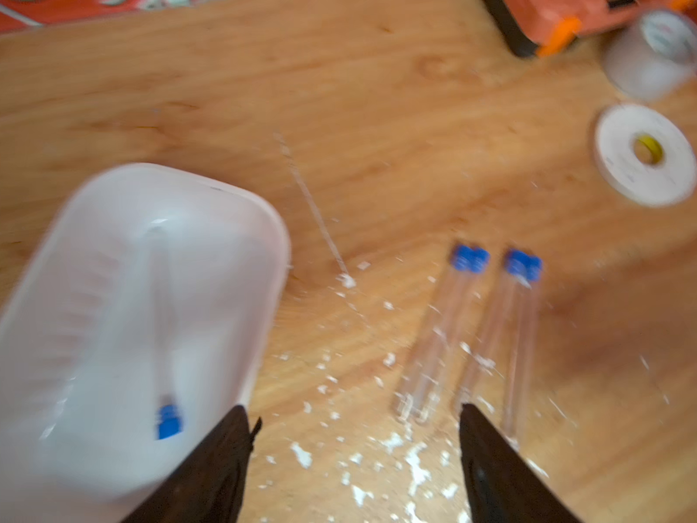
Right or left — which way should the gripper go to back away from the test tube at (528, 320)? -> Left.
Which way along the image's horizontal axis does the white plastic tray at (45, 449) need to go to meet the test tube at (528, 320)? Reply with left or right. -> Right.
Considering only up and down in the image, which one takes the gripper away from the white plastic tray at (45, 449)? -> Up.
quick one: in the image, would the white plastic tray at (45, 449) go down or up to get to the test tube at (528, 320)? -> Up.
